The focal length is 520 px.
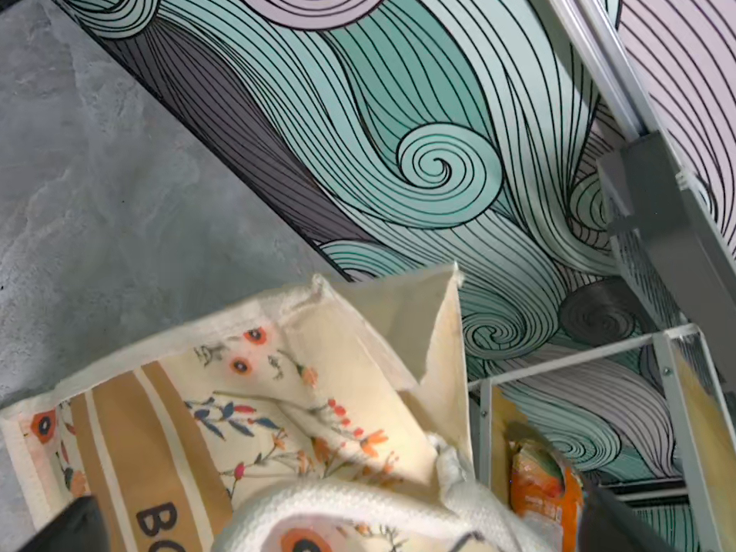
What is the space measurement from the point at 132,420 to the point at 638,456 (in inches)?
36.58

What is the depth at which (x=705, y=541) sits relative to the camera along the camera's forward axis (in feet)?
1.217

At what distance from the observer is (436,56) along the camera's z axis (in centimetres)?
48.8

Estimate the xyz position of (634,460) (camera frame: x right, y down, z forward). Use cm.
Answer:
(46.6, 29.6, 97.0)

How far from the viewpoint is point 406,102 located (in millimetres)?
531

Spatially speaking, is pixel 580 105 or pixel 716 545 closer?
pixel 716 545

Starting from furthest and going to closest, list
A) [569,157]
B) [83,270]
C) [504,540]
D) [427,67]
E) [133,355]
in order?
[569,157], [427,67], [83,270], [133,355], [504,540]

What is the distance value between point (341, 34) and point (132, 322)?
317 mm

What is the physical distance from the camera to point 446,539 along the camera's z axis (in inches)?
9.47

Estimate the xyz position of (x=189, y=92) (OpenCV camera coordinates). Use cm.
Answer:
(-20.2, -19.4, 55.7)

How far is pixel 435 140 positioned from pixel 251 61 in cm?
21.2

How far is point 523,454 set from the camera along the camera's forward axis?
0.525 meters

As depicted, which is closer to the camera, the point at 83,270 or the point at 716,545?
the point at 716,545

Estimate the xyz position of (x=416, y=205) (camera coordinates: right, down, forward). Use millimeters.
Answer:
(57, -83, 633)

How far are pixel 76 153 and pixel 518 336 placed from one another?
61.9 centimetres

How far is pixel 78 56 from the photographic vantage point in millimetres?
474

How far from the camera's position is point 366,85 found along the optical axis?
0.522 m

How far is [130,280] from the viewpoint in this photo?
1.493 feet

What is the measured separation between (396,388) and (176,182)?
394mm

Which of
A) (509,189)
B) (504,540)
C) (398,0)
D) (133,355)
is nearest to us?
(504,540)

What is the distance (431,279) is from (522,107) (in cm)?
32.0

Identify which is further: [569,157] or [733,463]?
[569,157]

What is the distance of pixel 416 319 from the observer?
24.6cm
